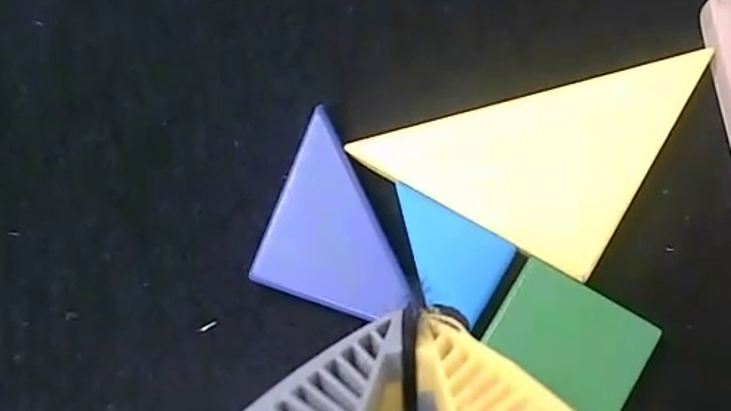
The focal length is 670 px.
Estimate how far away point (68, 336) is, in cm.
17.5
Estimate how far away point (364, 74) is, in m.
0.186
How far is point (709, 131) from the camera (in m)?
0.169
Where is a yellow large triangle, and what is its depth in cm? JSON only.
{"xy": [550, 156], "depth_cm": 16.4}
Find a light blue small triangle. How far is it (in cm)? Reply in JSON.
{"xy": [450, 260], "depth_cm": 15.9}
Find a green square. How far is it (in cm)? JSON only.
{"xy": [571, 341], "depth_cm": 15.4}
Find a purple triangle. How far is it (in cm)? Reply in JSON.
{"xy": [326, 226], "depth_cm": 16.2}
